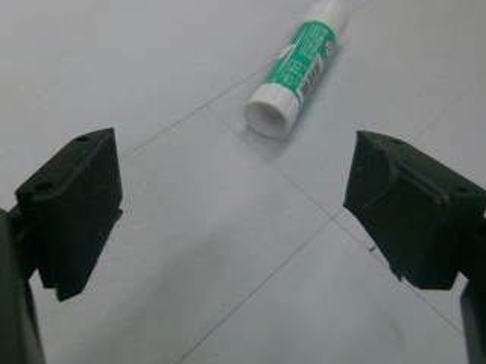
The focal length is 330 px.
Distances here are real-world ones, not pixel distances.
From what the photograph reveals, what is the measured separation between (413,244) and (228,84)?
14.4 centimetres

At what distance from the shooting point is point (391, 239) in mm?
92

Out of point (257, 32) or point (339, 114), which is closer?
point (339, 114)

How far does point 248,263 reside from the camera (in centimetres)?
14.3

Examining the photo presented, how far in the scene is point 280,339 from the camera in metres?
0.129

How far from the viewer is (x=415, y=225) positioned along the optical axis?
0.271 ft

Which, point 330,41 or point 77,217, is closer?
point 77,217

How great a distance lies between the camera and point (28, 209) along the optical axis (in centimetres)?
7.0

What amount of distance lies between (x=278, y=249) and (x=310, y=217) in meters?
0.022

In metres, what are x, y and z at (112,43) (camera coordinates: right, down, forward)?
(-0.086, -0.092, 0.210)

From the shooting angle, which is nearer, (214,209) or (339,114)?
(214,209)

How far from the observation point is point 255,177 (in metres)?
0.165

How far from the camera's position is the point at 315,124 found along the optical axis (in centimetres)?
18.4

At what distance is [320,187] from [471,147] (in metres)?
0.087

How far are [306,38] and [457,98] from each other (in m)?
0.096

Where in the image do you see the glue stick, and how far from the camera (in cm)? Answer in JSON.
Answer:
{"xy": [293, 68], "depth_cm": 17.0}

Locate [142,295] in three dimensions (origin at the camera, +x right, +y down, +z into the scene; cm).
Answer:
(-4.2, 4.7, 13.3)

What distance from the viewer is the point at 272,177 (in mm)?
166
